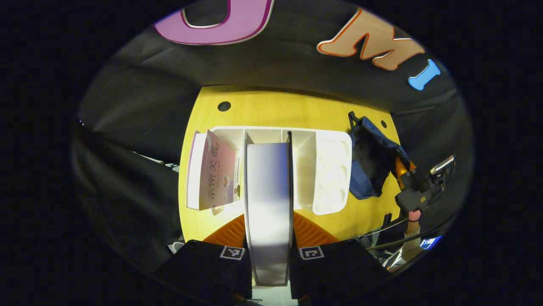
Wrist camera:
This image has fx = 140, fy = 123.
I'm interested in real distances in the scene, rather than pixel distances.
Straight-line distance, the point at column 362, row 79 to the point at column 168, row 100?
The point at column 168, row 100 lies at a distance from the point at column 362, row 79 of about 77.8 centimetres.
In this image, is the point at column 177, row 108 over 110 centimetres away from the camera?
Nope
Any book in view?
Yep
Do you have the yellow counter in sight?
Yep
